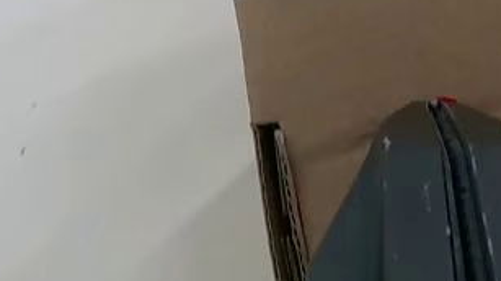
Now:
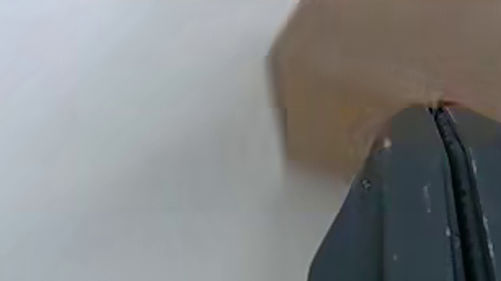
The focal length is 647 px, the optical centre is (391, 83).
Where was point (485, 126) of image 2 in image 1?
on the gripper
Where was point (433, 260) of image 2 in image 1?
on the gripper
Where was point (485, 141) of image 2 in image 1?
on the gripper
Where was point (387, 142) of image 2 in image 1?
on the gripper
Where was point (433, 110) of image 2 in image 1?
on the gripper
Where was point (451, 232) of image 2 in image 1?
on the gripper
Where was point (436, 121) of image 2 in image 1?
on the gripper
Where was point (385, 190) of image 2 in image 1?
on the gripper
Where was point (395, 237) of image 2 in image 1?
on the gripper
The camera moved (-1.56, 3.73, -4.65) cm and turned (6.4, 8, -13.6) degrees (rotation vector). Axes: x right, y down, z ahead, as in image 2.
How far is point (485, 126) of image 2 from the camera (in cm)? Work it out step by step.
In image 1: it moves with the camera, so can't triangulate
Depth ~ 8.1 cm
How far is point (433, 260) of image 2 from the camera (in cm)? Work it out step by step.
In image 1: it moves with the camera, so can't triangulate
Depth ~ 6.1 cm
